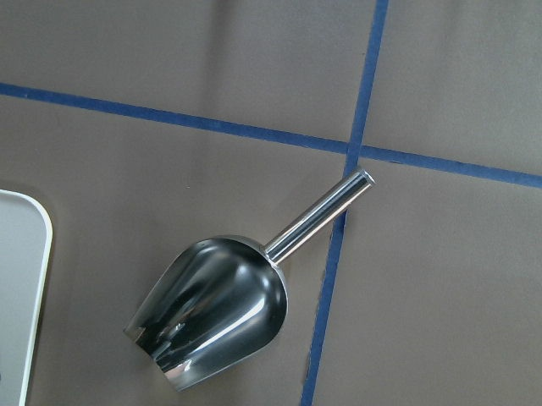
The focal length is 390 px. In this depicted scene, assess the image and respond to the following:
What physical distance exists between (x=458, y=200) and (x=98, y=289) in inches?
12.57

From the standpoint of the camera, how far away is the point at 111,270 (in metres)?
0.343

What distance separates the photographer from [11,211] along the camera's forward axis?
0.339 m

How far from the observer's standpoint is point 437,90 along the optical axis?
0.327 metres

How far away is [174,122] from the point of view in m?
0.337

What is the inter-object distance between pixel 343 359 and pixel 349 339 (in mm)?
18

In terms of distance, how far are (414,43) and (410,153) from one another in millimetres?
92

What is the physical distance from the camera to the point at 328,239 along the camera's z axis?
1.098ft

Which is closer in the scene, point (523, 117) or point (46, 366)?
point (523, 117)

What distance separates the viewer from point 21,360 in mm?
342

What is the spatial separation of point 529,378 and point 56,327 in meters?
0.413

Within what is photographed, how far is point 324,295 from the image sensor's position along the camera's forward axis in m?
0.336

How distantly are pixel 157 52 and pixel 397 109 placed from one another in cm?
21.0

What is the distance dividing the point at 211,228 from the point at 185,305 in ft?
0.223

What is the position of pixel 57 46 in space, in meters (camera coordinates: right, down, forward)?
(-0.186, -0.134, 0.338)

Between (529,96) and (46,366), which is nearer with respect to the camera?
(529,96)

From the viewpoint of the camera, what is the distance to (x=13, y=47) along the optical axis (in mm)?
340

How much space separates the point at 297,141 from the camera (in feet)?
1.092

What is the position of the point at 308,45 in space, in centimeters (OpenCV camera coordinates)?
(3.1, -13.2, 33.0)

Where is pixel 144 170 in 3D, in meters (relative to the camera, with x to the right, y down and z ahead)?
(-0.110, -0.027, 0.339)
